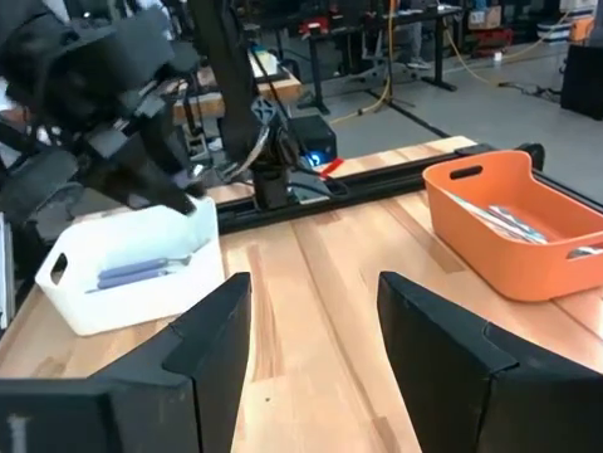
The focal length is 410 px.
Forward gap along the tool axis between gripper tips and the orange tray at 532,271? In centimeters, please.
23.6cm

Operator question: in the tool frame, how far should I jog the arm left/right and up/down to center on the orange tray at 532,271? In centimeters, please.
21.5cm right, 11.6cm down

